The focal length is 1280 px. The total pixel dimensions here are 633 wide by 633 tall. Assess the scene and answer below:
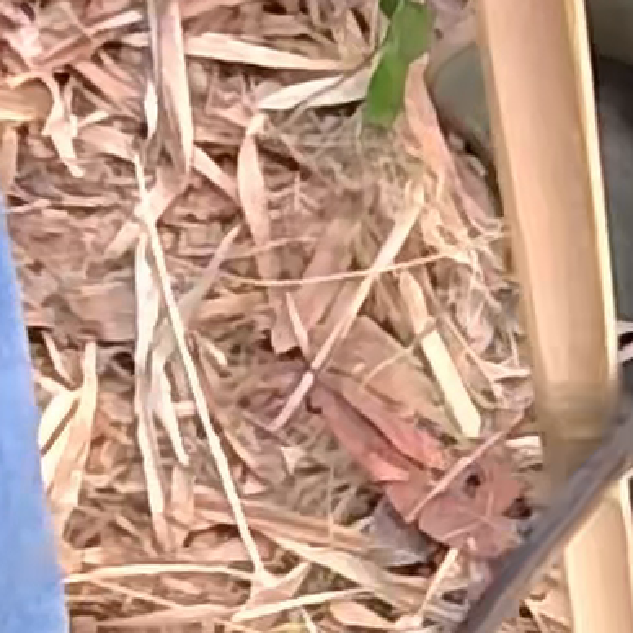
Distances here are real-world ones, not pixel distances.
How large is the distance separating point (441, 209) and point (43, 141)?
9.36 inches

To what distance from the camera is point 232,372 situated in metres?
0.694

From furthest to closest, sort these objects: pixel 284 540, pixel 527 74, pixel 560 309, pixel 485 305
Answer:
pixel 485 305 > pixel 284 540 > pixel 560 309 > pixel 527 74

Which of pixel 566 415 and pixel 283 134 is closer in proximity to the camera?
pixel 566 415

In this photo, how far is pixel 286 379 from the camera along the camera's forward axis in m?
0.694

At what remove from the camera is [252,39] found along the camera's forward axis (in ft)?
2.861

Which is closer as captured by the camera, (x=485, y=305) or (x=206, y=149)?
(x=485, y=305)

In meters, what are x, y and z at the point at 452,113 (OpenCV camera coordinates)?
(0.083, -0.124, 0.774)

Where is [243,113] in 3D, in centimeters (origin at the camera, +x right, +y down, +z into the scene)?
(-4.6, -12.9, 81.9)

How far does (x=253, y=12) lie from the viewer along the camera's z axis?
2.870ft

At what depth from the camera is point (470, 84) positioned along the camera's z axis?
0.772 metres

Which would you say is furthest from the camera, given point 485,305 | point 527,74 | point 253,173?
point 253,173

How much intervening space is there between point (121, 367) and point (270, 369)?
79 mm

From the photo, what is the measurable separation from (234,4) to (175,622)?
1.426 feet

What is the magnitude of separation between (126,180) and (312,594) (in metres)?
0.289

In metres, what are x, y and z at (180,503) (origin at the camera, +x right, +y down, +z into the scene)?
(-0.068, 0.093, 0.647)

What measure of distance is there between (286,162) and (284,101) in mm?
49

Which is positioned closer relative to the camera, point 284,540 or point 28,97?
point 284,540

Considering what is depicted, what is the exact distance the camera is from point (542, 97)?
25.7 cm

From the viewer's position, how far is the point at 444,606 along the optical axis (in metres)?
0.606

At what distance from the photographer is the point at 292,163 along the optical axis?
0.790 meters

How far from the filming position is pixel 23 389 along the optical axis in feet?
1.446
